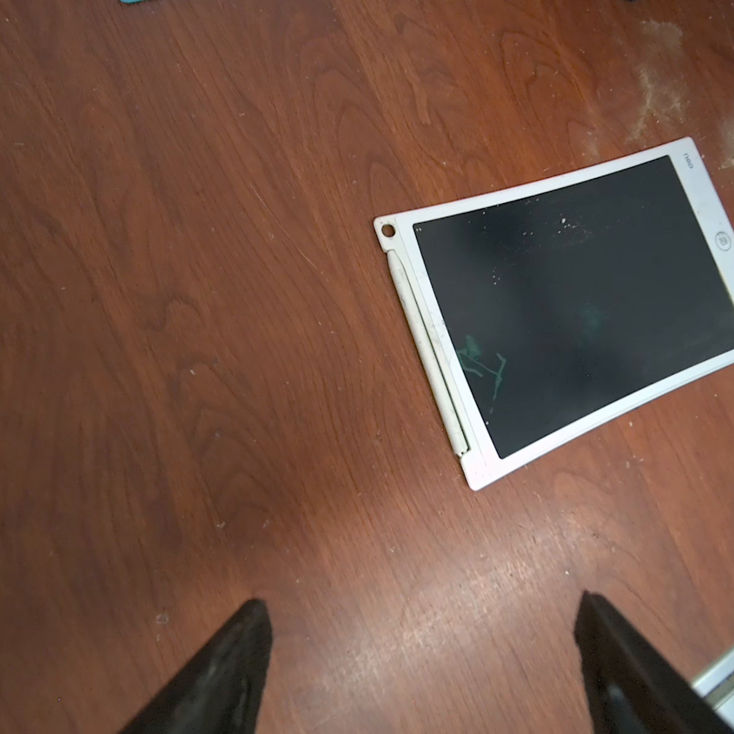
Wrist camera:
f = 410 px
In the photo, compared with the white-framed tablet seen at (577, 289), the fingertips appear lower.
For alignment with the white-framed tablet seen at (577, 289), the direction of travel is right.
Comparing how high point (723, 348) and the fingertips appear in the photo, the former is higher.
